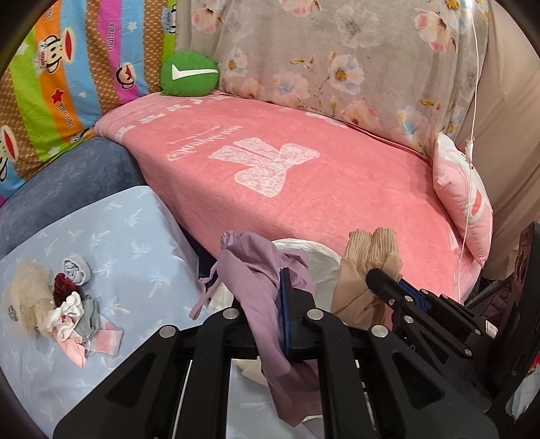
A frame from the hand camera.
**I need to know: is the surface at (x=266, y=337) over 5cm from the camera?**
Yep

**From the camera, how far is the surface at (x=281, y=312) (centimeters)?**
Depth: 9.3cm.

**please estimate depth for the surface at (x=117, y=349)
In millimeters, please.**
193mm from the camera.

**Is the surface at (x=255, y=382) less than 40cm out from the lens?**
Yep

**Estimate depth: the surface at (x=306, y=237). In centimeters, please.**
I'd say 36.5cm.

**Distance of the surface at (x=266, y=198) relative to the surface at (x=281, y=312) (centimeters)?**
32.5cm or so.

